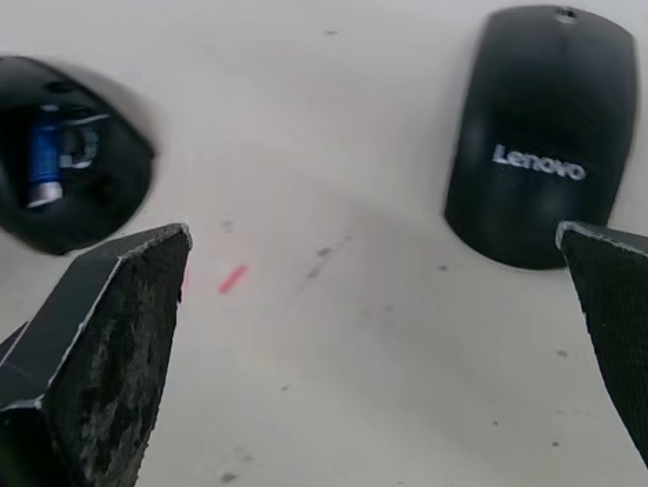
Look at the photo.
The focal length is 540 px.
Of pixel x=113, y=440 and pixel x=266, y=271, which has the smaller depth?
Answer: pixel x=113, y=440
Of pixel x=99, y=472 and pixel x=439, y=145, which has the smaller depth?
Answer: pixel x=99, y=472
Estimate depth: the blue battery seen at x=50, y=153. In cm, please. No need to be exact. Number only.
Answer: 19
Depth reading at pixel x=301, y=298, in cm? No need to be exact. Number only.
Answer: 18
Tell me how far into the scene pixel x=513, y=254 sits, measured from the camera. In cm, please. No need to be exact. Number only.
Answer: 17
I'd like to know the distance between the blue battery seen at x=50, y=153 and pixel x=439, y=145. In cm, please. No need to be exact. Number only.
Answer: 14
Tell me the distance from the viewpoint to pixel x=567, y=87. In cm, please. No need to be exact. Number only.
Answer: 18
